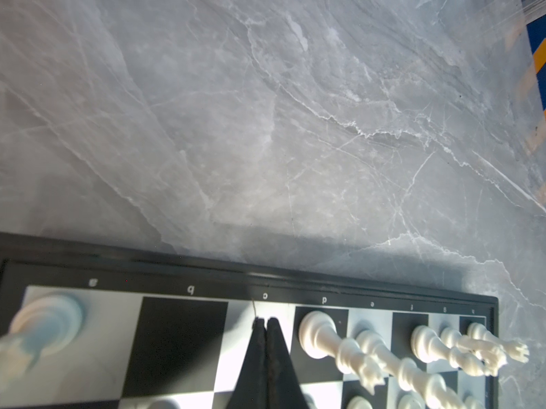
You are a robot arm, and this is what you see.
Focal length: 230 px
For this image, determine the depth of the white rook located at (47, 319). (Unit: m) 0.071
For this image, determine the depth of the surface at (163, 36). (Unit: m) 0.120
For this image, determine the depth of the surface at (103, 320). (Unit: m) 0.086
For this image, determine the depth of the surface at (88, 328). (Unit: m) 0.083
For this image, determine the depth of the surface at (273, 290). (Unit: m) 0.115
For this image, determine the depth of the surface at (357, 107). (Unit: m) 0.176
